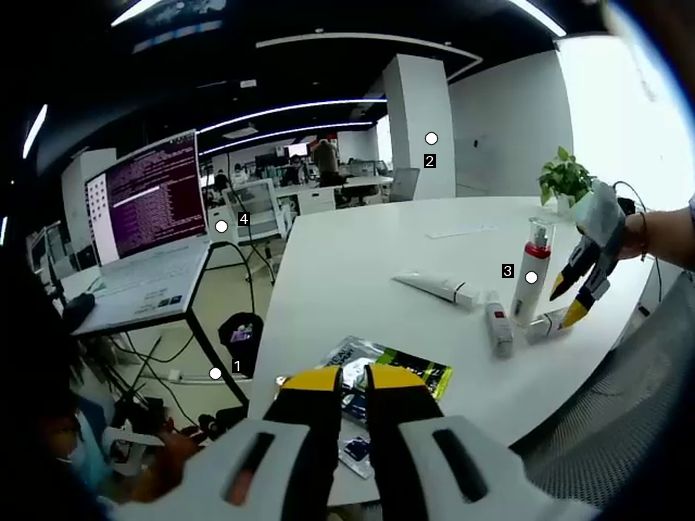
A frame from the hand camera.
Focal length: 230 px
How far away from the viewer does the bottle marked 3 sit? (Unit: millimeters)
252 mm.
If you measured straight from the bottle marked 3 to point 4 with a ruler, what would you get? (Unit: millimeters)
2646 mm.
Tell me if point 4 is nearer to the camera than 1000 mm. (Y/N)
N.
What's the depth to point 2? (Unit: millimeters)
2686 mm.
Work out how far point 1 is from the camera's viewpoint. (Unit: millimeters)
1125 mm.
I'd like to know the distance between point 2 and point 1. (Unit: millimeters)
3440 mm.
